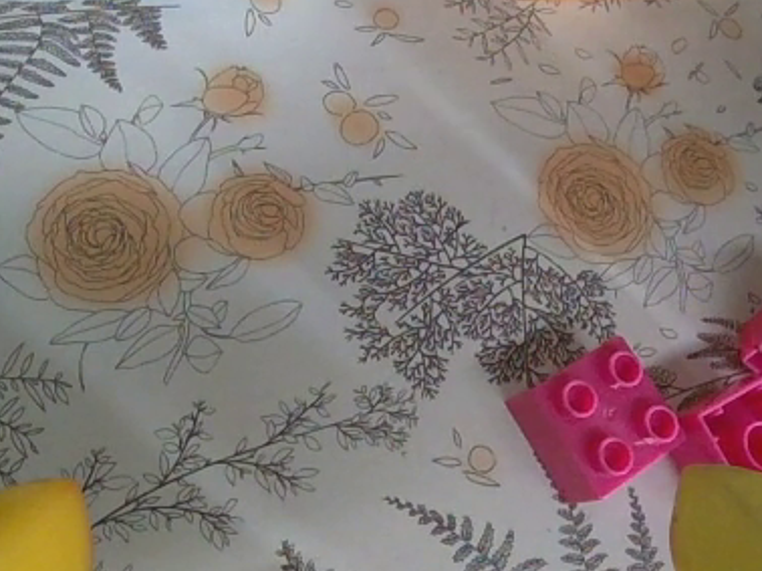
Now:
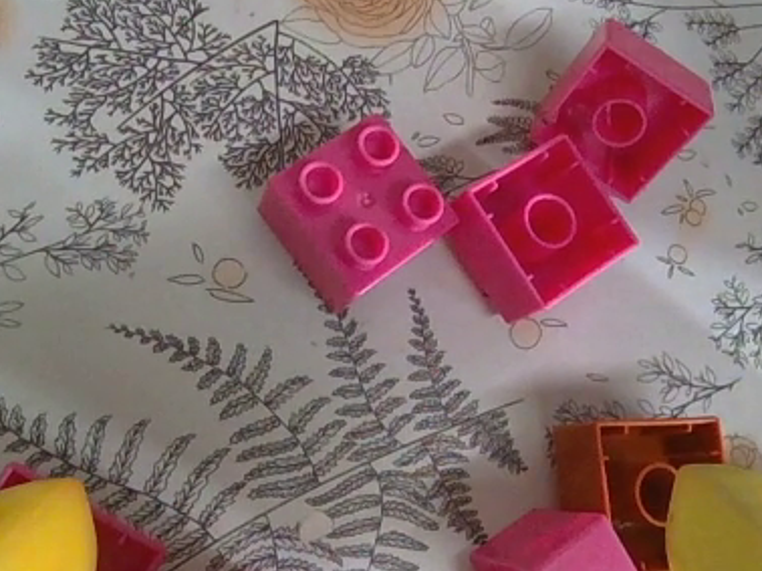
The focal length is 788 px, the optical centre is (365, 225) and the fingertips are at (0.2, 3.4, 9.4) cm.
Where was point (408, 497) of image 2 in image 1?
out of view
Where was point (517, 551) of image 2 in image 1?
out of view
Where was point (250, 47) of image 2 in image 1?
[502, 257]
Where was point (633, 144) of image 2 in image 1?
out of view
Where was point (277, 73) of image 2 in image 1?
[523, 282]
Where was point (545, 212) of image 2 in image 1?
[761, 438]
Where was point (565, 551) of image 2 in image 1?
out of view
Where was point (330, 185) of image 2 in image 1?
[586, 401]
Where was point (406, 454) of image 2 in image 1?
out of view
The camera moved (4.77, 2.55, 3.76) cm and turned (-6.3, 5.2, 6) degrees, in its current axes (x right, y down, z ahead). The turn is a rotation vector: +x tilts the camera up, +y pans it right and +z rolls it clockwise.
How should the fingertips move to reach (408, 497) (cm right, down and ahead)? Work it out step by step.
Same point in image 1: out of view, so can't triangulate
Depth by eye ≈ 17.4 cm
Right of the camera = (x - centre x) * depth / focal length = (408 - 365) * 17.4 / 788 = 0.9 cm
Down from the camera = (y - centre y) * depth / focal length = (497 - 225) * 17.4 / 788 = 6.0 cm
Offset = (right, down, depth) - fingertips = (0.9, 6.0, 17.4) - (0.2, 3.4, 9.4) = (0.7, 2.6, 8.0) cm
Would closing now pinch that exact spot? no
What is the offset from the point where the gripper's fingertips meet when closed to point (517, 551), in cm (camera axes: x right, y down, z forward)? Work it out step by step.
Same point in image 1: out of view, so can't triangulate
Depth by eye ≈ 15.9 cm
Right of the camera = (x - centre x) * depth / focal length = (517 - 365) * 15.9 / 788 = 3.1 cm
Down from the camera = (y - centre y) * depth / focal length = (551 - 225) * 15.9 / 788 = 6.6 cm
Offset = (right, down, depth) - fingertips = (3.1, 6.6, 15.9) - (0.2, 3.4, 9.4) = (2.9, 3.2, 6.5) cm
Would closing now pinch that exact spot? no
